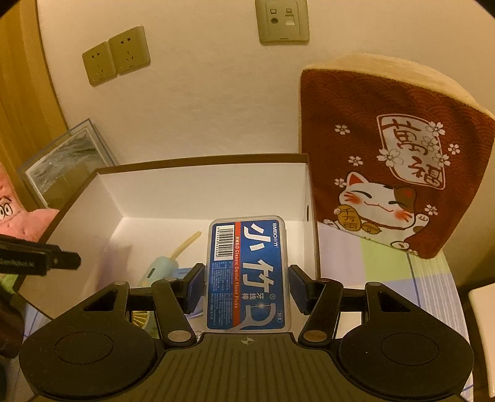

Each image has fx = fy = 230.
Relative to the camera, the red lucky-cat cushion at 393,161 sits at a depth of 216 mm.
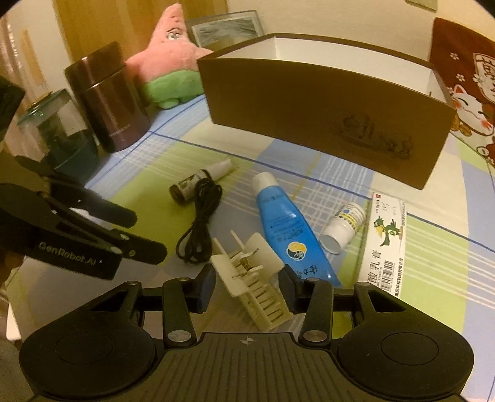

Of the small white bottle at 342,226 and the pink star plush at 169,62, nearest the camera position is the small white bottle.
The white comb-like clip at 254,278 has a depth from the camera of 133 mm.
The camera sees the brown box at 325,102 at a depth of 230 mm.
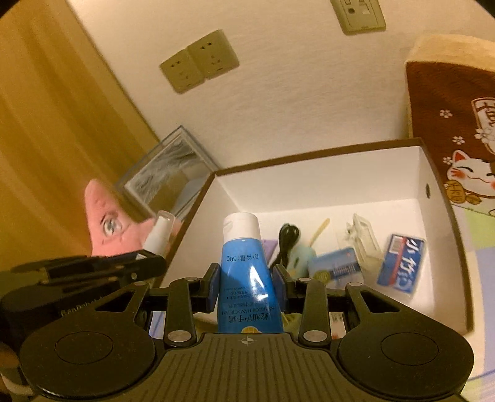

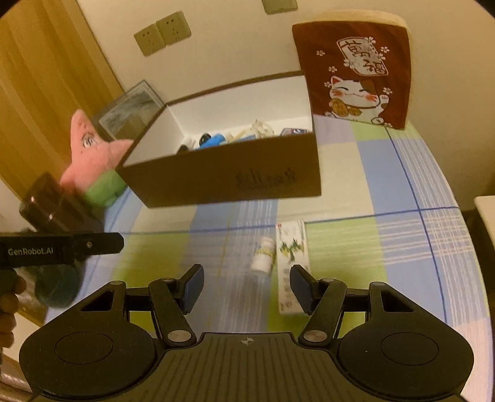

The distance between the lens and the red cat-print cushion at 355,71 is 343 mm.
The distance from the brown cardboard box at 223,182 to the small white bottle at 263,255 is 133 mm.
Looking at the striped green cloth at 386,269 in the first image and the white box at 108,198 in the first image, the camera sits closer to the striped green cloth.
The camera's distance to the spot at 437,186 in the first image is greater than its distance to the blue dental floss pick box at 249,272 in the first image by 64 mm.
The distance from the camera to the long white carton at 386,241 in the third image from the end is 171 mm.
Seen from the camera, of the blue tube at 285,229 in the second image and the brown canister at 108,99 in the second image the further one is the brown canister.
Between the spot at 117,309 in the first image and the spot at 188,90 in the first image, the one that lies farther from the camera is the spot at 188,90 in the first image.
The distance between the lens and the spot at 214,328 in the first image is 110 mm.
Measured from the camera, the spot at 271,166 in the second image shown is 286 mm away.
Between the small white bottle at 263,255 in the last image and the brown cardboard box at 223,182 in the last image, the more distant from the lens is the brown cardboard box.
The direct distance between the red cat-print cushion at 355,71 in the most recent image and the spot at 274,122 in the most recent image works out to 225 mm.
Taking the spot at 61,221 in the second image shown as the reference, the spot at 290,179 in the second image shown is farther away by 176 mm.
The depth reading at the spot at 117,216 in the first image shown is 391 mm.
